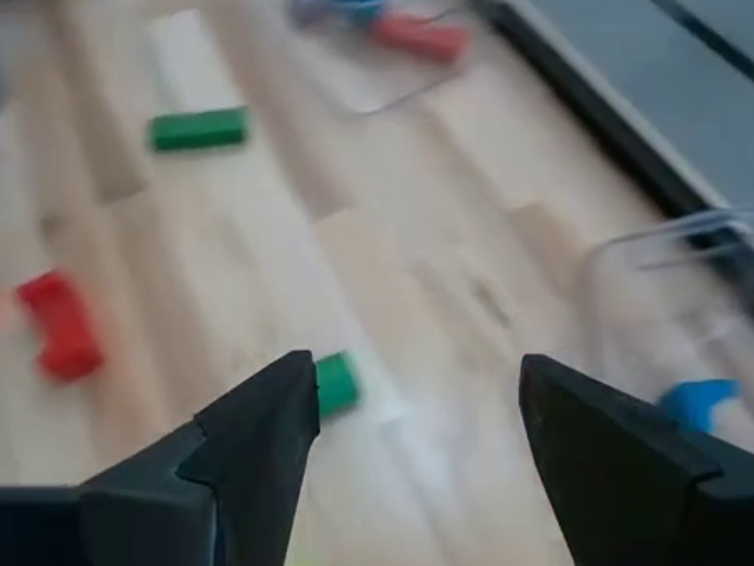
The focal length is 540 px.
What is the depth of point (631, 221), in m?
0.38
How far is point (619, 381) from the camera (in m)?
0.33
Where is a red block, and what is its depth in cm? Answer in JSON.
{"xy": [69, 359], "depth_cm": 31.3}
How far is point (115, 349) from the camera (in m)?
0.34
